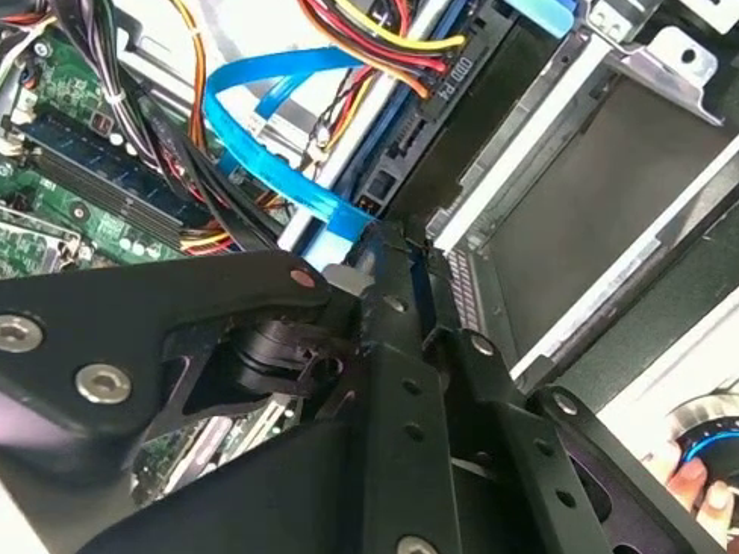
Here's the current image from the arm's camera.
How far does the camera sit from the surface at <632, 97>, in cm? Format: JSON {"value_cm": 26}
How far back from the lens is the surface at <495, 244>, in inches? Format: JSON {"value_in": 13}
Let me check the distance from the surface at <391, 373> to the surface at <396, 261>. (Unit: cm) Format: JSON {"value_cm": 5}
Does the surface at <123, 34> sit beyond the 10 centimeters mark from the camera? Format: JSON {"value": true}
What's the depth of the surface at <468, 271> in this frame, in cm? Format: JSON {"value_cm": 30}
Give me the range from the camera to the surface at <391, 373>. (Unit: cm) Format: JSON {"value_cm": 9}
